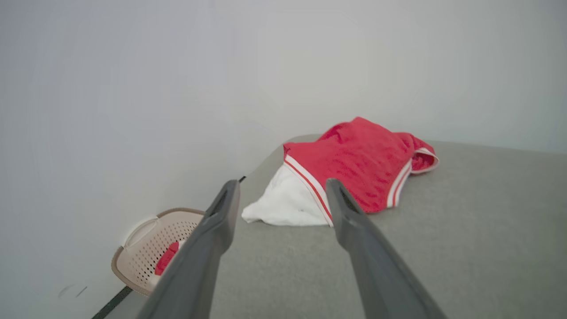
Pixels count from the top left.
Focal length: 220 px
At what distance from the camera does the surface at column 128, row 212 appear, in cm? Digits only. 64.9
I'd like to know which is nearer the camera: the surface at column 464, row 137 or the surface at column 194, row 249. surface at column 194, row 249
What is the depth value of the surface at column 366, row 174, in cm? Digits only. 31.2
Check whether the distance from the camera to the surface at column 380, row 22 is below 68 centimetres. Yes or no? yes
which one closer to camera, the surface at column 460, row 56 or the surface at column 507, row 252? surface at column 507, row 252
